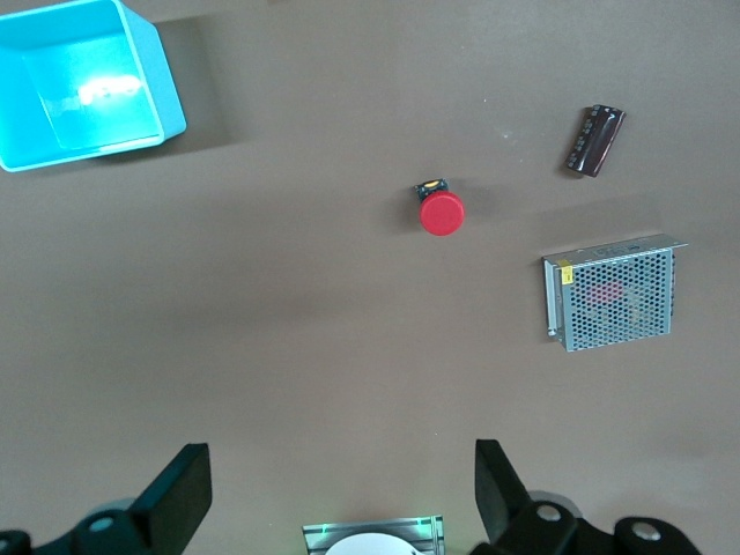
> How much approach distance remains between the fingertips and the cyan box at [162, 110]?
Measured along the approach axis, the fingertips are short of the cyan box at [162, 110] by 0.222m.
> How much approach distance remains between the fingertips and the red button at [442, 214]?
Measured along the approach axis, the fingertips are short of the red button at [442, 214] by 0.229m.
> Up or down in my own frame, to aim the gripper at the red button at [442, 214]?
For pointing at the red button at [442, 214], the required vertical shift in gripper coordinates is up.
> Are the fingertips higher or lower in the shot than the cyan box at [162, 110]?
The fingertips are lower in the shot.
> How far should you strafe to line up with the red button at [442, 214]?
The sideways correction needed to align the end effector with the red button at [442, 214] is 0.069m right.
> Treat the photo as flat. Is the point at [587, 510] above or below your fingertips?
In the photo, the point at [587, 510] is below the fingertips.
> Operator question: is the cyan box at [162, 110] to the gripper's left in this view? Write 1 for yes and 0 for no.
1
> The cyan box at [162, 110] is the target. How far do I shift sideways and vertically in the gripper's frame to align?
The in-plane displacement from the gripper axis to the cyan box at [162, 110] amounts to 0.166m left and 0.187m up.
